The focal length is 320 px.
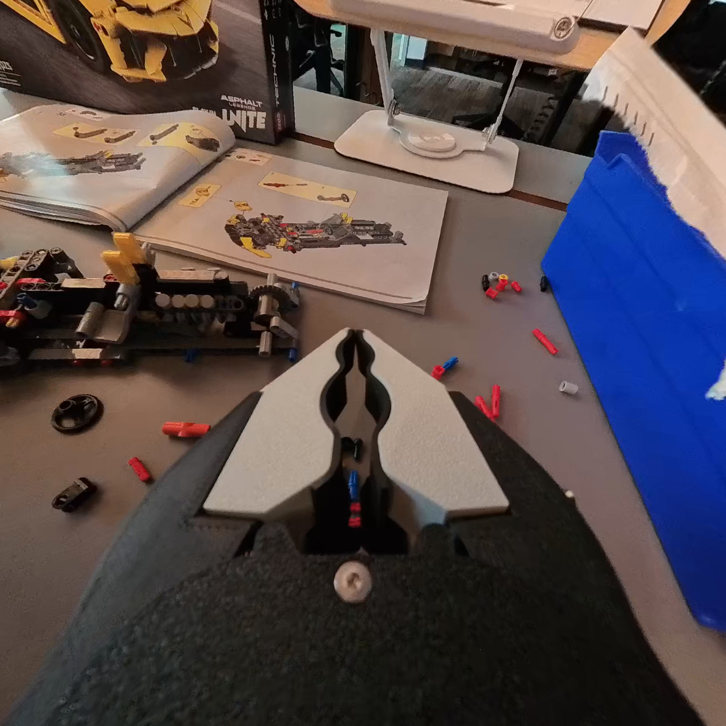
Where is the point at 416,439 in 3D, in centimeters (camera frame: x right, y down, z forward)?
(1.3, 1.9, 8.0)

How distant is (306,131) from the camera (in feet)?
1.379

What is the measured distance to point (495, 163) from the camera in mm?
408

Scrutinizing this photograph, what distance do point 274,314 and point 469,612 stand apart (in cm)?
19.2

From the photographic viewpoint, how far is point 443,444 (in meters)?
0.078

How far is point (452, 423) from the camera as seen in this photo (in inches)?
3.34

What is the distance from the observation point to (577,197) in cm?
24.5

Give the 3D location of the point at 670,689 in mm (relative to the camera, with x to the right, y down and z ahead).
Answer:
(41, 44, 43)

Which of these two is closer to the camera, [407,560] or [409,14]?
[407,560]

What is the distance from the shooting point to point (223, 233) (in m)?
0.276

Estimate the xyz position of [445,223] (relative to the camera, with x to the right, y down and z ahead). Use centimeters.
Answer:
(8.4, -14.3, 32.5)

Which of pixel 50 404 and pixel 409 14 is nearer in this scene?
pixel 50 404

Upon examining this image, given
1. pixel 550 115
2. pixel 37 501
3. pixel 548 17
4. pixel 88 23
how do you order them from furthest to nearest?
pixel 550 115
pixel 88 23
pixel 548 17
pixel 37 501

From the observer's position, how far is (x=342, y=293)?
0.253 m

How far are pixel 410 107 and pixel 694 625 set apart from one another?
9.825 feet

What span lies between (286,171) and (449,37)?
19.0 centimetres

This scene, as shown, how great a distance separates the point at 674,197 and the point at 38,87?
666mm

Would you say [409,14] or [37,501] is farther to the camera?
[409,14]

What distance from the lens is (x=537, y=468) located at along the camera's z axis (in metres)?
0.073

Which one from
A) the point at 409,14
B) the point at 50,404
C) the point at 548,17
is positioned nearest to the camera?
the point at 50,404

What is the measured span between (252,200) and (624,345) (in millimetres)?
329

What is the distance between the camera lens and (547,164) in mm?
426

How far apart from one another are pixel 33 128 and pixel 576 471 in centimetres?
62.9
